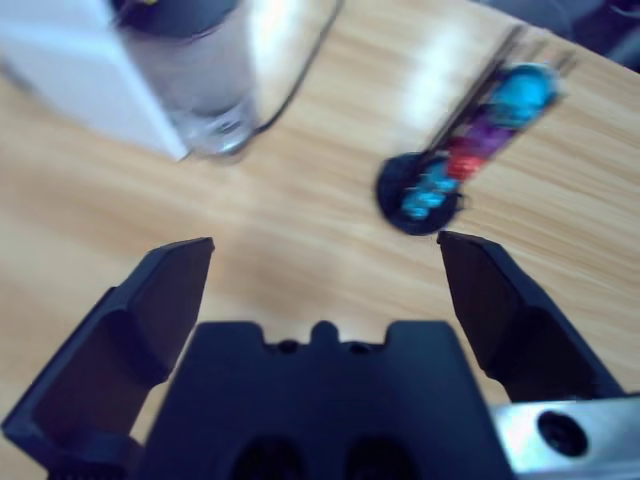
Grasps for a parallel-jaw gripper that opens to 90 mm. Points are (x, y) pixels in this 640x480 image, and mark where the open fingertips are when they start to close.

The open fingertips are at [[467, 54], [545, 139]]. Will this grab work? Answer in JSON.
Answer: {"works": true}

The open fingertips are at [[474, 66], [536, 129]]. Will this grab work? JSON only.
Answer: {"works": true}

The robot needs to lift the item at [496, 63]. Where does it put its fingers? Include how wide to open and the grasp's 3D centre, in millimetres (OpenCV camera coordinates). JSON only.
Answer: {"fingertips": [[468, 65], [546, 127]], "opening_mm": 70, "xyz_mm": [126, -110, 206]}

